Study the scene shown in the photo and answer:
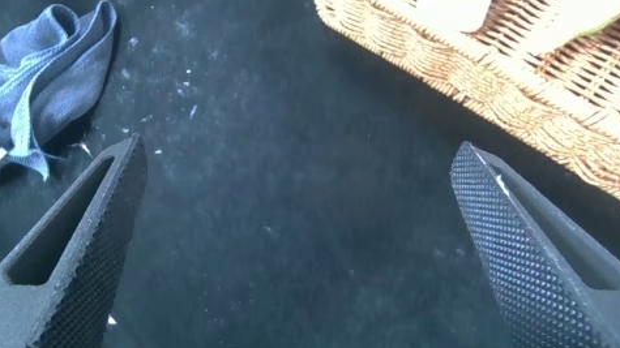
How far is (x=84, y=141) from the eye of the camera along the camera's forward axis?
32.4 cm

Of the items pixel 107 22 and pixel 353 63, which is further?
pixel 107 22

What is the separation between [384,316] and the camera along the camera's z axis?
0.854 ft

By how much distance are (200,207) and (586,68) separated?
0.847 feet

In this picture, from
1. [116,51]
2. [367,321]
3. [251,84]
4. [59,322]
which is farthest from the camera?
[116,51]

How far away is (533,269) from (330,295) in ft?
0.61

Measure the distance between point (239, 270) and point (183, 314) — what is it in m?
0.05

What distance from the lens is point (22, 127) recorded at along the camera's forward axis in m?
0.29

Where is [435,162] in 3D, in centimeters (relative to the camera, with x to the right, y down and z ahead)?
(7.8, -0.7, 27.6)

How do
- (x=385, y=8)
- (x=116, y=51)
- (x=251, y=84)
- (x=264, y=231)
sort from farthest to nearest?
(x=116, y=51) > (x=251, y=84) > (x=264, y=231) > (x=385, y=8)

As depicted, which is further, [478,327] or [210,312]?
[210,312]

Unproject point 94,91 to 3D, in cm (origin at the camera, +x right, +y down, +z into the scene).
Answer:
(-17.6, -6.7, 32.9)

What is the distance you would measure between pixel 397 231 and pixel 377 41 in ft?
0.41

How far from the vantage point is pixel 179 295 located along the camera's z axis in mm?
283

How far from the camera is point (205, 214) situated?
0.964ft

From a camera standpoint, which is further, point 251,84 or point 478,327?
point 251,84

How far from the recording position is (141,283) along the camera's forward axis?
0.952 ft

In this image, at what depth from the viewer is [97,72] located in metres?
0.33

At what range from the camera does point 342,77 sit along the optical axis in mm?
300

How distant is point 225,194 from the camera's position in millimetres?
295

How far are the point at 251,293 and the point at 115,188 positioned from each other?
0.19 m

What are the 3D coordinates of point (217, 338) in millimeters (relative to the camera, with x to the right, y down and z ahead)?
(-61, 108, 273)

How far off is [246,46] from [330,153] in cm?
10.8
